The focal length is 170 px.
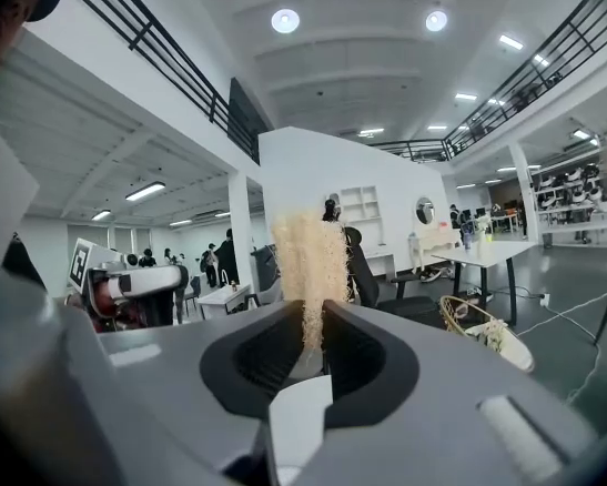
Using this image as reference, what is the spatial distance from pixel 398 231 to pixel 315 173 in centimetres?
186.1

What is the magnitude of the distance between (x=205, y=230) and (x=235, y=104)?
3.741m

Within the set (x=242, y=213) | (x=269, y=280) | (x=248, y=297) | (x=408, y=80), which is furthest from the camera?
(x=408, y=80)

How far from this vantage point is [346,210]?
283.0 cm

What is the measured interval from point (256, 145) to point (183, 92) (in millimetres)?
2070

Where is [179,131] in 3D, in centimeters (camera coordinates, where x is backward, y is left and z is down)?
(-119.5, 123.3, -102.6)

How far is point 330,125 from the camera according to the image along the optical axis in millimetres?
5276

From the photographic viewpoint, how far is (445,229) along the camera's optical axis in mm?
2516

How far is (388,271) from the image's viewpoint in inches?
106.47

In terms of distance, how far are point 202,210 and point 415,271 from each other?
561.3cm

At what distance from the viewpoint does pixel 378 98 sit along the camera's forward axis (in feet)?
12.737

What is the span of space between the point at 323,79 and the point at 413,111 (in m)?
3.375

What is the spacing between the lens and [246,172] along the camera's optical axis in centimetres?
253.8

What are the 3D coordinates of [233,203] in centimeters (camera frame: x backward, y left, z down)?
(-241.9, 107.7, -58.1)

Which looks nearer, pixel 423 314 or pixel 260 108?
pixel 423 314

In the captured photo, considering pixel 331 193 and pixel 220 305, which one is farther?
pixel 331 193

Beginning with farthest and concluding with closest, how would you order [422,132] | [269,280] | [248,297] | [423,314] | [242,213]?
1. [422,132]
2. [242,213]
3. [269,280]
4. [248,297]
5. [423,314]

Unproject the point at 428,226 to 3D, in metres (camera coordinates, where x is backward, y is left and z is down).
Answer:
(-2.644, -2.334, -0.238)

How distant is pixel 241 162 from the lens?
7.841ft

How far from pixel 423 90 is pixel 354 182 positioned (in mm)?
4390

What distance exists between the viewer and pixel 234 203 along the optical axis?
241.9 centimetres

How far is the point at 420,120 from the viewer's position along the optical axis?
13.286 feet

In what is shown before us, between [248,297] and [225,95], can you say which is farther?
[225,95]
